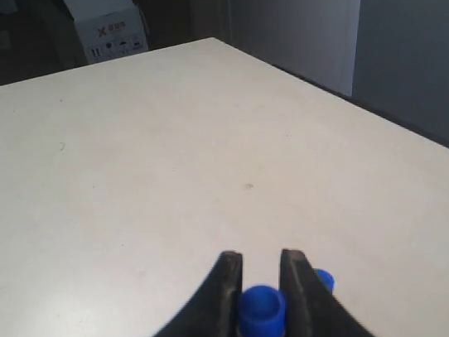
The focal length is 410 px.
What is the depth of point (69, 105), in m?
0.514
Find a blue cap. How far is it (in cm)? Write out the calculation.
Location: (262, 304)
Opposite edges: (238, 316), (284, 316)
Size in pixels = 284 - 238 = 46 px
Physical size: about 1.0 cm
Depth = focal length * physical size / size in pixels = 410 * 1.0 / 46 = 8.9 cm
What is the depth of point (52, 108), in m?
0.509
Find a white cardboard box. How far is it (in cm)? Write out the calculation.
Location: (108, 19)
Opposite edges: (74, 27), (139, 13)
Size in pixels = sqrt((139 - 74)^2 + (27 - 13)^2) = 66 px
Physical size: about 21.1 cm
Depth = focal length * physical size / size in pixels = 410 * 21.1 / 66 = 131.1 cm
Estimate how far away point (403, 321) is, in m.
0.253
